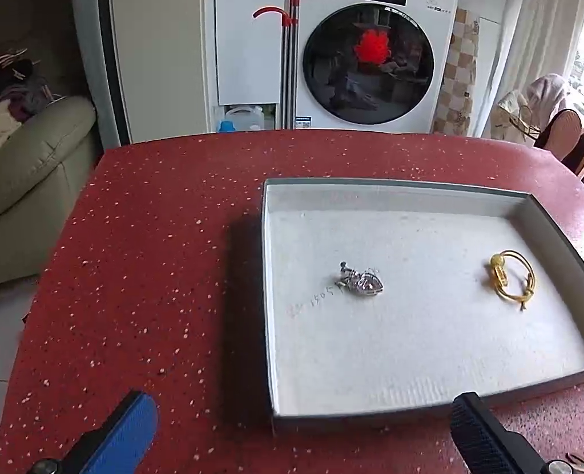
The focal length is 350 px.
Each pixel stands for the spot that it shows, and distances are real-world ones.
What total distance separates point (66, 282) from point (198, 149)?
0.786 ft

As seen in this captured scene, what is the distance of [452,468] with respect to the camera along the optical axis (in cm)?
15.6

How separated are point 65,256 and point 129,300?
0.103m

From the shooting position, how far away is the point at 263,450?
0.169 meters

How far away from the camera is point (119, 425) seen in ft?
0.259

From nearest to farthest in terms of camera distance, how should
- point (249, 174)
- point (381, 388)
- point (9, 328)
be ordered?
point (381, 388) → point (249, 174) → point (9, 328)

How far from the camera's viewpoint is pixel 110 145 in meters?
1.036

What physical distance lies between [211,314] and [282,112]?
1037mm

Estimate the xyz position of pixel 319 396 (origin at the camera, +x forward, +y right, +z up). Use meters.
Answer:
(0.192, 0.016, -0.093)

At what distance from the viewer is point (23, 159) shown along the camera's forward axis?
2.142 ft

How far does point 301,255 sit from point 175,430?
16.3 cm

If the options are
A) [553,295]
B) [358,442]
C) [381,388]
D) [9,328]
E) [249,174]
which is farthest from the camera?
[9,328]

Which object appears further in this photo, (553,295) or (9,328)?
(9,328)

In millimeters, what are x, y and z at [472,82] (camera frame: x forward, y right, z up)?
(1270, 757, 696)

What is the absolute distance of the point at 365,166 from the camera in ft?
1.341

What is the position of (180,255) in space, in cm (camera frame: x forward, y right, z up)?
(28.7, -9.4, -1.4)

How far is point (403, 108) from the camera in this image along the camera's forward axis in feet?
4.262

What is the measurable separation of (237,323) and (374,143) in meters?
0.331

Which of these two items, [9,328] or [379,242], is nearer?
[379,242]

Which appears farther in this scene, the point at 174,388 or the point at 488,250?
the point at 488,250

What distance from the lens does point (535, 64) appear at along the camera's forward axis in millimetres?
959

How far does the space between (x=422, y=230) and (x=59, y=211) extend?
34.26 inches

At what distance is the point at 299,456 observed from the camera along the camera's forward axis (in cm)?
16.6
